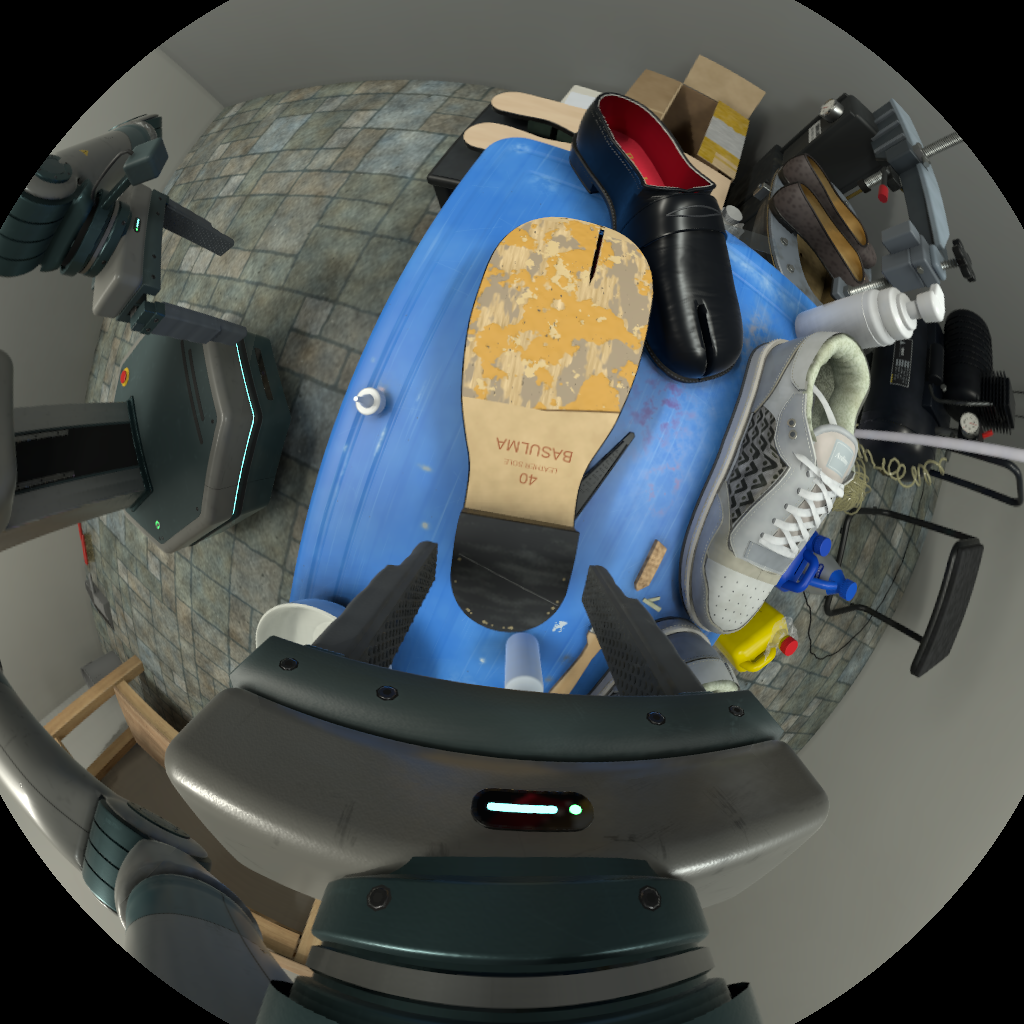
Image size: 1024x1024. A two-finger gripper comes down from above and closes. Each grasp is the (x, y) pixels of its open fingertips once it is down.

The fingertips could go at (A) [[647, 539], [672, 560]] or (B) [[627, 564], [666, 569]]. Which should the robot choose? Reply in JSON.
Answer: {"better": "B", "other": "blocked"}

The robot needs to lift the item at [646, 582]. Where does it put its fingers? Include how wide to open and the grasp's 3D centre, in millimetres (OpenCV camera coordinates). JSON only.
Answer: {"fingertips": [[632, 559], [663, 571]], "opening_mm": 35, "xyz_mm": [124, 48, 301]}

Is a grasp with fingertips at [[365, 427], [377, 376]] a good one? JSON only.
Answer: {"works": true}

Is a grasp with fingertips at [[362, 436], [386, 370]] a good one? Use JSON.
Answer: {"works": true}

